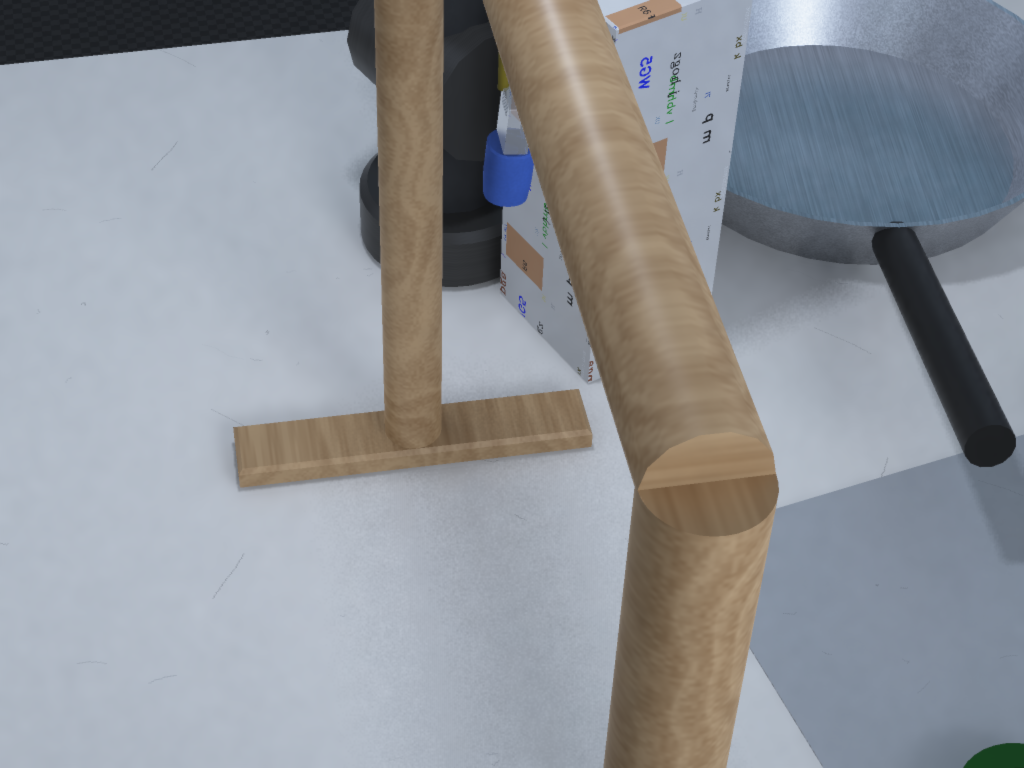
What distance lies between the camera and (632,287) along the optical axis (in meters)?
0.36

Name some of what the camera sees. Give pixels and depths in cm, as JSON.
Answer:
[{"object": "plug", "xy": [507, 158], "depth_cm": 51.3}]

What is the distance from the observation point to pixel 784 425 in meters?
0.88

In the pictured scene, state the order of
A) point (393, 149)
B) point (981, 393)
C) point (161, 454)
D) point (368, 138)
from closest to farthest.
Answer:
point (393, 149) → point (981, 393) → point (161, 454) → point (368, 138)

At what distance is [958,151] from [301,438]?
0.41 metres

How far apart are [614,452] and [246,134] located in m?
0.30

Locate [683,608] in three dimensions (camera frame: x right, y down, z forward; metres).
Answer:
(0.031, 0.041, 0.345)

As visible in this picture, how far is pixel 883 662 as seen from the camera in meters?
0.79

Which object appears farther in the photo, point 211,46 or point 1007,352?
point 211,46

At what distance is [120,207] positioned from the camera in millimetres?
981

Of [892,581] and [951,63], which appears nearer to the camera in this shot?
[892,581]

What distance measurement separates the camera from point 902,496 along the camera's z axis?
2.796ft

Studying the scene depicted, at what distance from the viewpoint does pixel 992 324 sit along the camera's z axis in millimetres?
937

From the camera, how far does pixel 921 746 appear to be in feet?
2.48

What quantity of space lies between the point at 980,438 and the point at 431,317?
0.23 m

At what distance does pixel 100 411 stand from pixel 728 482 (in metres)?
0.58

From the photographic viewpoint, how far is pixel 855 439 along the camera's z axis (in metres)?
0.88

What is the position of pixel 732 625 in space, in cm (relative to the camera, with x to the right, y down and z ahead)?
(4.1, 4.5, 35.0)
